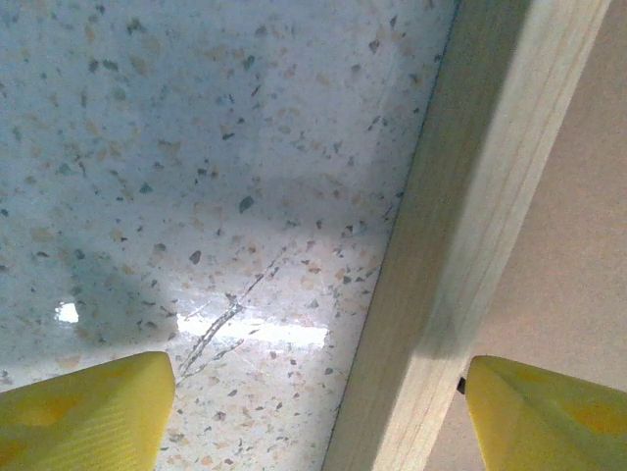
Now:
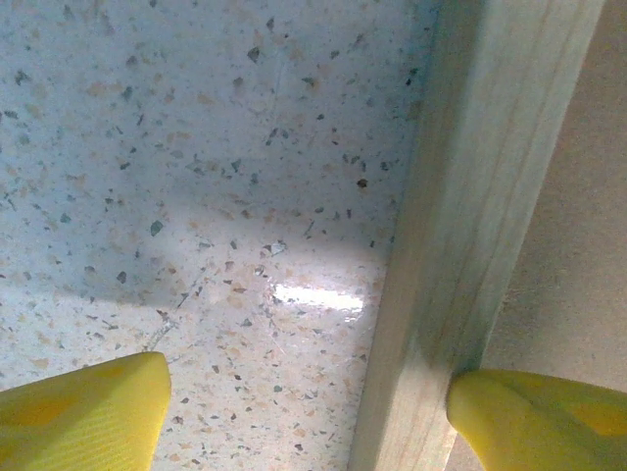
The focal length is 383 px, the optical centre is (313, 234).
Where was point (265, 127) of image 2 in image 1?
[370, 113]
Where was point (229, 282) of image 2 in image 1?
[307, 262]
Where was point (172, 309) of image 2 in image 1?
[242, 292]
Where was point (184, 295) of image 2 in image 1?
[258, 277]
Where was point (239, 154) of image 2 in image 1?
[342, 136]
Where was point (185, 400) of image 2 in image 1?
[233, 393]
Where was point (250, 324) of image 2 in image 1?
[317, 305]
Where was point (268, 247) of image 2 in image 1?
[350, 228]
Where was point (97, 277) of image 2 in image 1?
[167, 256]
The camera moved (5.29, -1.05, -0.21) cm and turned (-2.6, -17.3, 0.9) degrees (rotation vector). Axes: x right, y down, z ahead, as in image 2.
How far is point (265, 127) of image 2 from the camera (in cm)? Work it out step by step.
In image 1: (370, 113)
Lens distortion: small
With the camera's turn undone = (370, 113) rotated by (2.6, 17.3, -0.9) degrees = (498, 78)
Shift in x = 498 - 265 = 233 px
Pixels from centre = 498 - 313 = 185 px
Depth = (focal length * move right - pixels from centre * move ahead) / shift = (383 * 5.29 - 185 * (-0.21)) / 233 = (2026.07 - (-38.85)) / 233 = 2064.92 / 233 = 8.9 cm
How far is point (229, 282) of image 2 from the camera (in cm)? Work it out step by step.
In image 1: (307, 262)
Lens distortion: small
With the camera's turn undone = (307, 262) rotated by (2.6, 17.3, -0.9) degrees = (426, 244)
Shift in x = 426 - 229 = 197 px
Pixels from centre = 426 - 313 = 113 px
Depth = (focal length * move right - pixels from centre * move ahead) / shift = (383 * 5.29 - 113 * (-0.21)) / 197 = (2026.07 - (-23.73)) / 197 = 2049.8 / 197 = 10.4 cm
